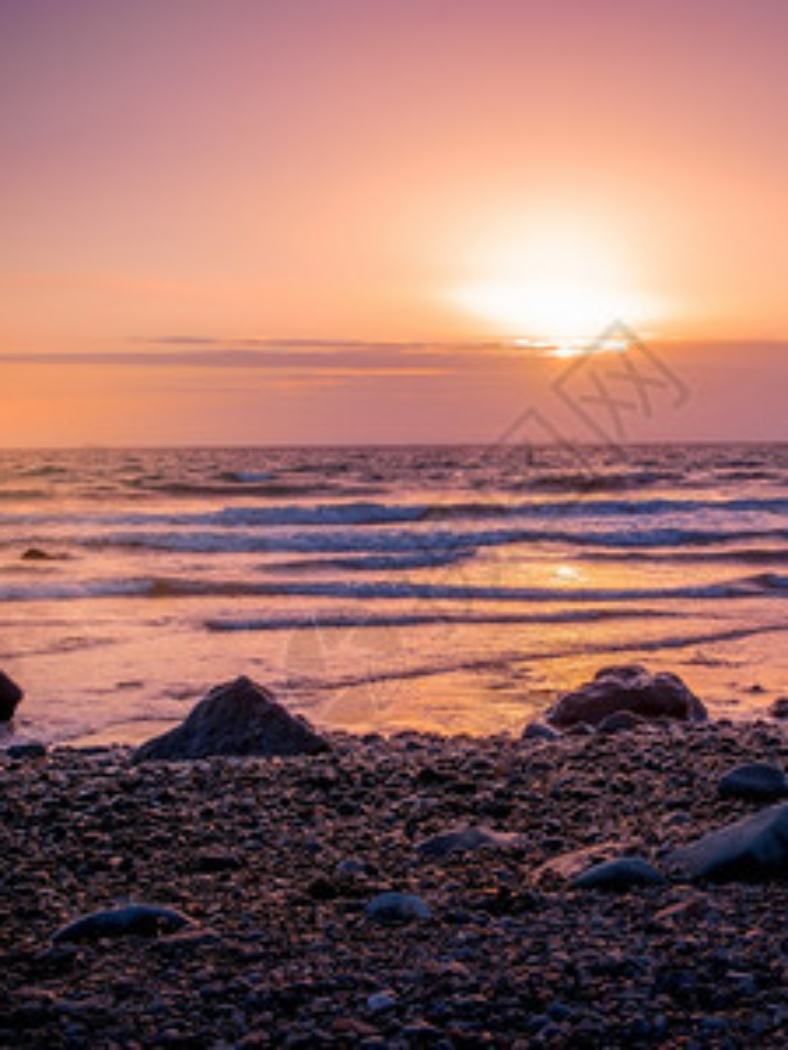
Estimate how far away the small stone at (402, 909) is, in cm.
421.9
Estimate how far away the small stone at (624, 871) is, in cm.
446.3
